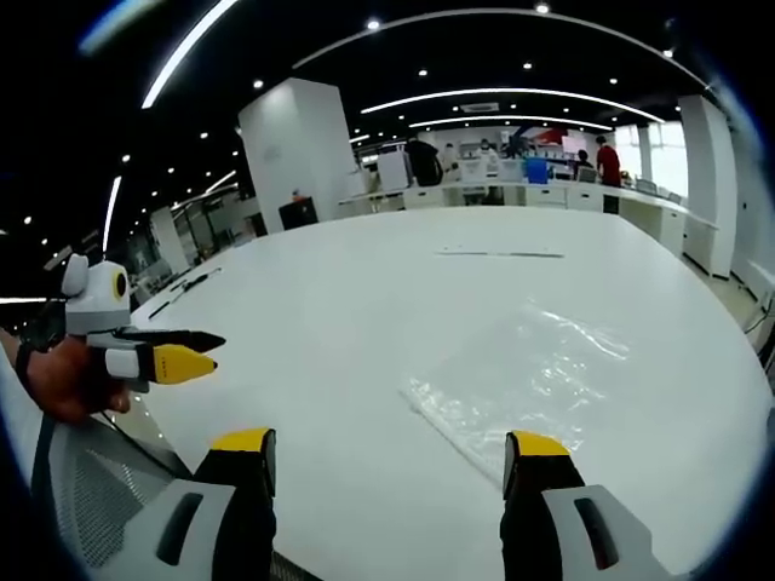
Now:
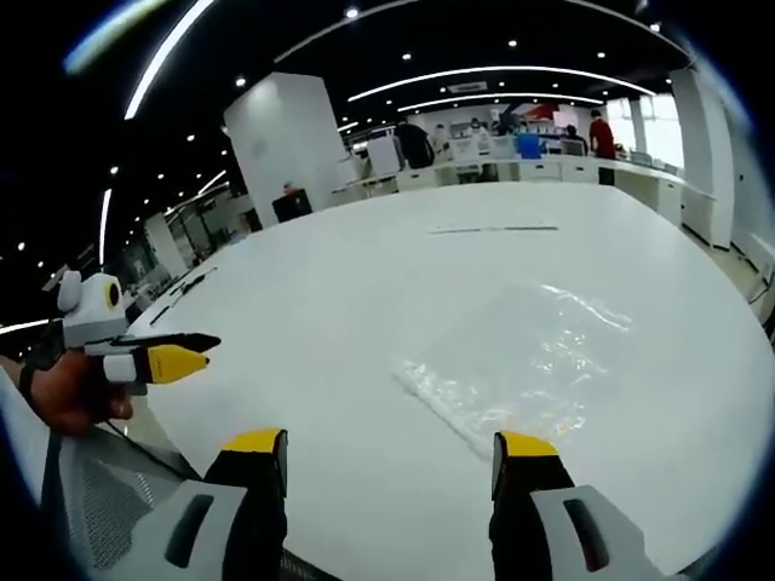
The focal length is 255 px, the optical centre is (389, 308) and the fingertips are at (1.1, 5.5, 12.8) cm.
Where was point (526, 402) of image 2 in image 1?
[527, 424]
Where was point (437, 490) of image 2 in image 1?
[440, 505]
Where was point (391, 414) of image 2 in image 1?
[395, 430]
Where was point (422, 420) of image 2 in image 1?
[424, 437]
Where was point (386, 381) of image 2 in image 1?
[391, 397]
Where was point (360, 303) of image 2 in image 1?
[365, 317]
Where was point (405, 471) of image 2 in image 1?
[407, 485]
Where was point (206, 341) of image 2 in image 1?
[210, 341]
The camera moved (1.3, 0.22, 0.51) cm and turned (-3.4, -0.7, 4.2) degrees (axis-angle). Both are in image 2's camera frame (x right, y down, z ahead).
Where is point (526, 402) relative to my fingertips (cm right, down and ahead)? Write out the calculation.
Same point in image 1: (527, 424)
Lens distortion: too large to triangulate
Estimated depth ≈ 17.6 cm
Right of the camera ≈ 11.1 cm
Down from the camera ≈ 7.7 cm
Offset = (right, down, depth) - fingertips = (11.1, 7.7, 17.6) - (1.1, 5.5, 12.8) = (10.0, 2.2, 4.8) cm
Would closing now pinch that exact spot? no
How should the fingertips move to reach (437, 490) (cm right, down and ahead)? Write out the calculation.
Same point in image 1: (440, 505)
Lens distortion: too large to triangulate
Estimated depth ≈ 14.0 cm
Right of the camera ≈ 3.3 cm
Down from the camera ≈ 12.5 cm
Offset = (right, down, depth) - fingertips = (3.3, 12.5, 14.0) - (1.1, 5.5, 12.8) = (2.2, 7.0, 1.2) cm
Would closing now pinch that exact spot? no
